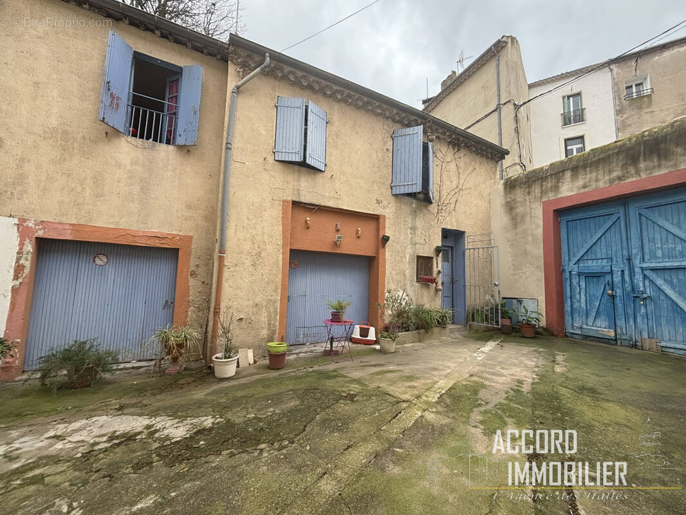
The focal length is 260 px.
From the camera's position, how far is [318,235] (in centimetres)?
585

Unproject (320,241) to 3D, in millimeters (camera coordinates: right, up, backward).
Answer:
(-502, 356, -5879)

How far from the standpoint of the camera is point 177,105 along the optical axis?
203 inches

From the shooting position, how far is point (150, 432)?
2.47 meters

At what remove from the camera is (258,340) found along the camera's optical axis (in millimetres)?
4973

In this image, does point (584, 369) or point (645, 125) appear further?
point (645, 125)

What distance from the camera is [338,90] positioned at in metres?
6.07

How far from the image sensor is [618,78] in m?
13.3

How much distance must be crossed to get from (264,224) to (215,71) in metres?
3.35

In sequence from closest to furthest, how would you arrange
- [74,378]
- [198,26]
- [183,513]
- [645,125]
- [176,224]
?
1. [183,513]
2. [74,378]
3. [176,224]
4. [198,26]
5. [645,125]

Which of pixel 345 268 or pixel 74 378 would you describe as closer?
pixel 74 378

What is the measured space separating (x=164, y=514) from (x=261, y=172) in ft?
16.2

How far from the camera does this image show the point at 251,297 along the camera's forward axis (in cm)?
497

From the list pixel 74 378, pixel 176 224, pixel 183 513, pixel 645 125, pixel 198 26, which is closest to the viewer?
pixel 183 513

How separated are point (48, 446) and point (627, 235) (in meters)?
9.62

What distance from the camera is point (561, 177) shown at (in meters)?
6.66

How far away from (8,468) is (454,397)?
13.3 feet

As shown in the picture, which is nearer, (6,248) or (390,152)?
(6,248)

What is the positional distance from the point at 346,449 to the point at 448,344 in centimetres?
449

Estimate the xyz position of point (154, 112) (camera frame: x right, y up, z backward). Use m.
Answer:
(-3.72, 2.84, -5.12)

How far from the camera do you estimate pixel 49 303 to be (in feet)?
13.7

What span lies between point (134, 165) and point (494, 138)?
11.7m

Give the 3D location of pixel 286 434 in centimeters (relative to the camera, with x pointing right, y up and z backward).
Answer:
(-51, -161, -236)
